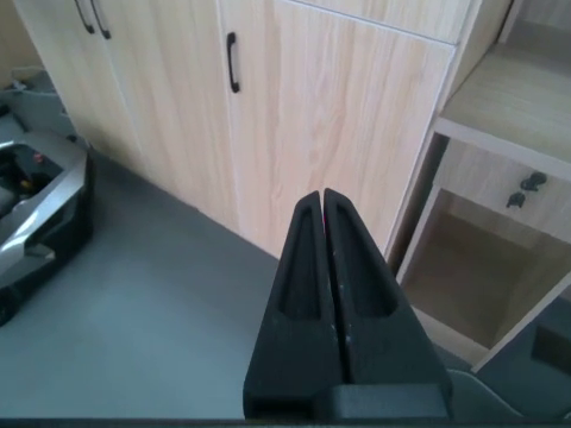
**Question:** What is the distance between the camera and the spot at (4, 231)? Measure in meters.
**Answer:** 0.810 m

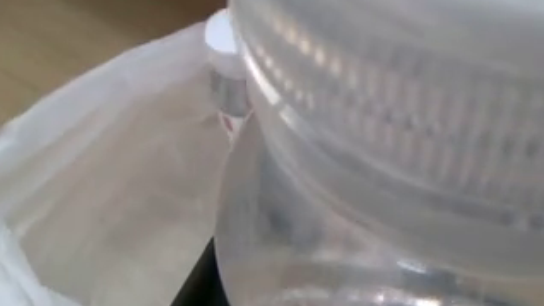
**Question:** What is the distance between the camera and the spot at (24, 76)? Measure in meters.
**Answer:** 0.546 m

